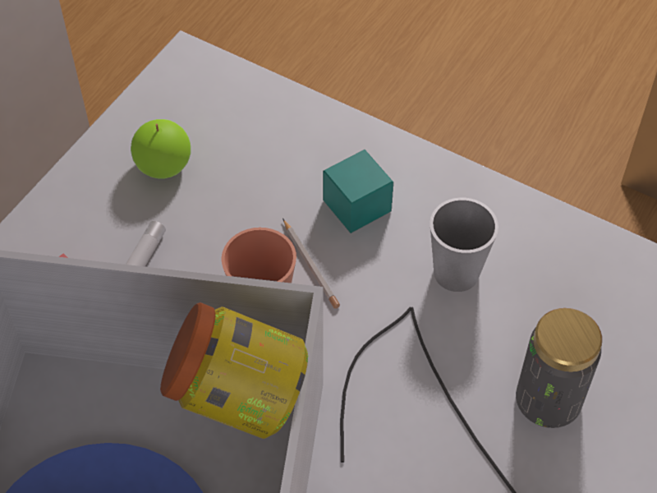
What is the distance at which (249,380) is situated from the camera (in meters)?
0.940

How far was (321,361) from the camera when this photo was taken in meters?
1.113

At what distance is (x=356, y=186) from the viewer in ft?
4.076

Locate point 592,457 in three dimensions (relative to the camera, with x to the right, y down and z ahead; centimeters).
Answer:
(24.5, 19.5, 112.6)

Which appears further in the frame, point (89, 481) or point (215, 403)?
point (89, 481)

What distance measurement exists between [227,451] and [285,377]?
0.206m

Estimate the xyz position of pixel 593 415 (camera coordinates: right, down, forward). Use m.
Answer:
(0.251, 0.160, 1.151)

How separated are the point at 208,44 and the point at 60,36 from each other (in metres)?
0.271

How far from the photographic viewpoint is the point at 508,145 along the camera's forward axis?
2152mm

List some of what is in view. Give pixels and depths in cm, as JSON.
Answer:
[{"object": "cup", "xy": [461, 233], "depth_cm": 122.9}, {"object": "jar", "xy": [235, 370], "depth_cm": 93.7}]

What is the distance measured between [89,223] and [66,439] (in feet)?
0.828

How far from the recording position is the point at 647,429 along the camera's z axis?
3.750 ft

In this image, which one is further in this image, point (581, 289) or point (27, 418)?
point (581, 289)

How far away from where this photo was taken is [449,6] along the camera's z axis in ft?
7.716

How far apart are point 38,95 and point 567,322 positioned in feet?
2.783

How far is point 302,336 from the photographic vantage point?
1.089 m

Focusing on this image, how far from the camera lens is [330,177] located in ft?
4.097

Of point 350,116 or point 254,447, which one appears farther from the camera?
point 350,116
